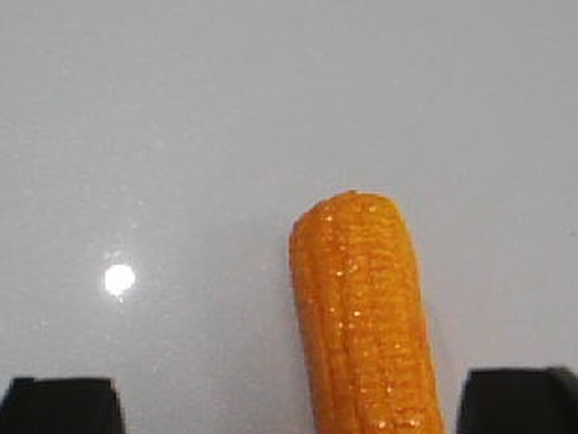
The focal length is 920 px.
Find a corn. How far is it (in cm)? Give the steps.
Position in the image: (380, 427)
Endpoints: (315, 415), (436, 395)
Span in the image = √((436 − 315)² + (415 − 395)²) = 123 px
Physical span ≈ 3.8 cm
Distance = focal length × physical span ÷ span in the image = 920 × 3.8 ÷ 123 = 28.4 cm
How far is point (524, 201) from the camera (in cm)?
36.7
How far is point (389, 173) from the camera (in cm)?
38.0
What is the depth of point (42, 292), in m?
0.361
